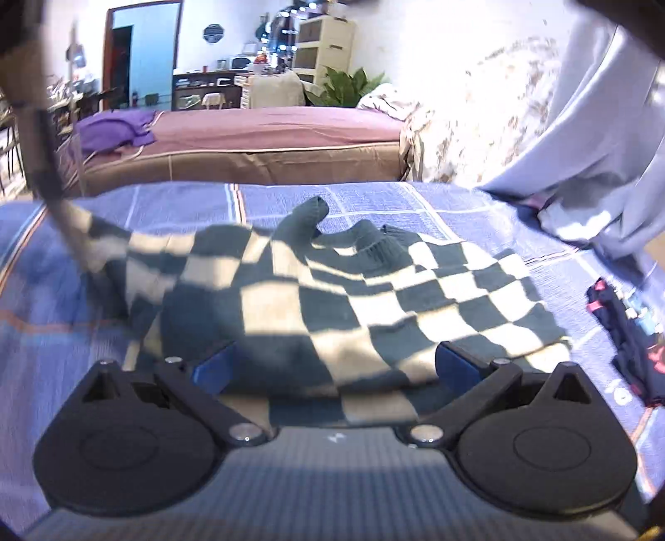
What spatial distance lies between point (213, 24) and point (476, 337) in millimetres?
4630

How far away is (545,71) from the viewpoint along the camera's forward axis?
0.676m

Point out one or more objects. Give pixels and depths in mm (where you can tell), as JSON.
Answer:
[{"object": "blue plaid bedspread", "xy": [374, 200], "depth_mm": 495}, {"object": "purple cloth", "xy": [112, 129], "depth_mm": 654}, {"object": "blurred dark cable", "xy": [42, 158]}, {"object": "pale grey cloth", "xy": [582, 146], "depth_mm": 392}, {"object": "mauve cover", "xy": [270, 142], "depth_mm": 841}]

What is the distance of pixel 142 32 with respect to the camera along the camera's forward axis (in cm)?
274.0

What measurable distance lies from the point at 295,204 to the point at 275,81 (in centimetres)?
191.5

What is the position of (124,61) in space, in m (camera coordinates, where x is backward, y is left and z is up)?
(-2.896, 2.937, 2.891)

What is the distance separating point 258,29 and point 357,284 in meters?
4.511

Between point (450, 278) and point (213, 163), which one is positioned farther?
point (213, 163)

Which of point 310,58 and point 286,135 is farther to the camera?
point 310,58

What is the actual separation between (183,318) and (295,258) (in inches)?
5.25

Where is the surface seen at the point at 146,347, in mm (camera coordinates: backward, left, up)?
(-197, 140, -61)

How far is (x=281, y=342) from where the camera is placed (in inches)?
8.70

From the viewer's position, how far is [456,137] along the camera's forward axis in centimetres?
90.0

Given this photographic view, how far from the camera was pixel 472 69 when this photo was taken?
117.7 centimetres

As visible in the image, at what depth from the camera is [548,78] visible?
2.178 ft

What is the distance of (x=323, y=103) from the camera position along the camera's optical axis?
186.9 cm

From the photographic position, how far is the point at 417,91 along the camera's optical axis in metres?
1.449

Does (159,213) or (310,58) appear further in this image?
(310,58)
